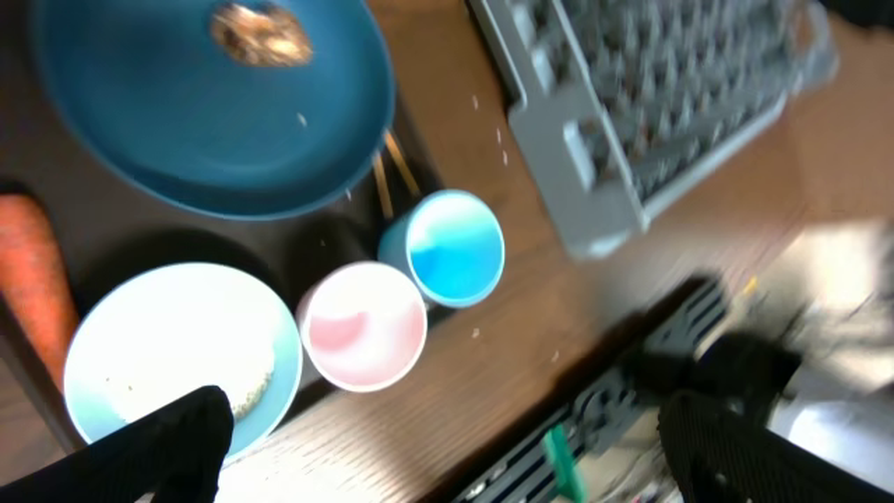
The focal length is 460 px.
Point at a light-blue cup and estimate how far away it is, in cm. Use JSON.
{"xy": [442, 243], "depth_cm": 35.3}
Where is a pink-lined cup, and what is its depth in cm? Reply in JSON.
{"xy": [361, 316], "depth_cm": 33.2}
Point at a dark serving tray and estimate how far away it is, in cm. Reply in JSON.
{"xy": [126, 235], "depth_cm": 28.6}
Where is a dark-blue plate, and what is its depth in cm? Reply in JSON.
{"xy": [240, 140], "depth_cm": 32.2}
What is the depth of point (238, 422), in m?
0.290
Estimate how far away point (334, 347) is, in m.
0.318
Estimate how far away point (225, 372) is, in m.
0.295
